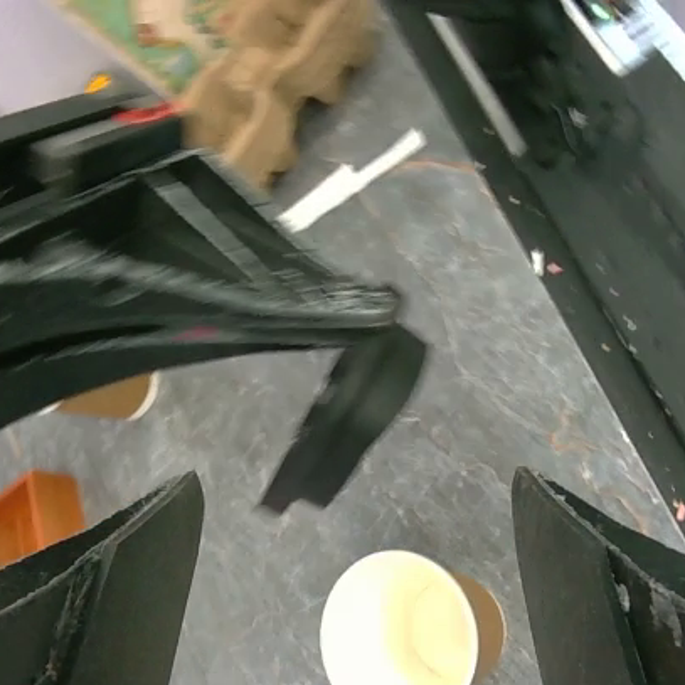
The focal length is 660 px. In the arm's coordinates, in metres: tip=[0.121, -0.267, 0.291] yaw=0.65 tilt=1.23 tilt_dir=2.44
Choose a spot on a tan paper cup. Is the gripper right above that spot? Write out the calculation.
Tan paper cup: pixel (399, 638)
Where the gripper would land: (618, 554)
Error right in the picture ≈ -0.126 m
Error up in the picture ≈ -0.047 m
Picture right, in the arm's axes = (cos(yaw), sin(yaw)) = (cos(0.65), sin(0.65)) = (0.796, 0.605)
Picture up, in the arm's axes = (-sin(yaw), cos(yaw)) = (-0.605, 0.796)
Move = error right · picture right + error up · picture up = -0.126 · (0.796, 0.605) + (-0.047) · (-0.605, 0.796) = (-0.072, -0.114) m
Target = tip + move = (0.121, -0.267) + (-0.072, -0.114) = (0.049, -0.381) m
Distance to move = √((-0.072)² + (-0.114)²) = 0.135 m
Lined up (within 0.02 m)? 0.135 ≥ 0.02, so no
